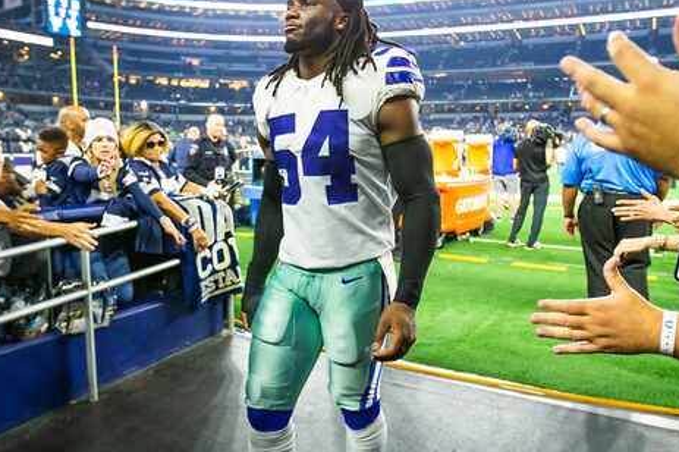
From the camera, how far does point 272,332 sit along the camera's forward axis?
2111 millimetres

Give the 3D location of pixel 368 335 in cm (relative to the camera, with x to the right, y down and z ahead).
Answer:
(12, 43, 212)

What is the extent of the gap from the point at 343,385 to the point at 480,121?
152 ft

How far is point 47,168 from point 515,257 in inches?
258

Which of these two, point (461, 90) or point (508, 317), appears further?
point (461, 90)

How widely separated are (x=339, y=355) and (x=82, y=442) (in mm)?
2079

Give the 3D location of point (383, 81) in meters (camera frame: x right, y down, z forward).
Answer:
(0.17, -0.57, 2.05)

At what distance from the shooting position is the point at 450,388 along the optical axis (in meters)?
3.84

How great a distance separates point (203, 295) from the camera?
4625 mm

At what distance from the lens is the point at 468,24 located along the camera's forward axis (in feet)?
165

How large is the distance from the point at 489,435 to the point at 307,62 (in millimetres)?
2465

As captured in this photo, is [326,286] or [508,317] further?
[508,317]

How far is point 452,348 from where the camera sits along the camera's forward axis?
15.3 ft

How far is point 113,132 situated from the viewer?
4900 mm

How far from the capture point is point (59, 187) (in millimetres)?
4679

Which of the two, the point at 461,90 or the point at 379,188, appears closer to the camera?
the point at 379,188

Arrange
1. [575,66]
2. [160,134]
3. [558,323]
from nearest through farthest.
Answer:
[575,66], [558,323], [160,134]

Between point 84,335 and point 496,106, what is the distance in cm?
4613

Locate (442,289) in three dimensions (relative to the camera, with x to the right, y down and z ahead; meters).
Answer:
(1.25, 0.77, 6.44)

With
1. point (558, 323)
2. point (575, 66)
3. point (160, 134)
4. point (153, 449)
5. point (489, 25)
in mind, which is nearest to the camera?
point (575, 66)

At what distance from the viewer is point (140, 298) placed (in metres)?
4.49

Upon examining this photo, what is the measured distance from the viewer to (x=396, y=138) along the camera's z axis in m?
2.05

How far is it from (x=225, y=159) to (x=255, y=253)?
6.85 meters
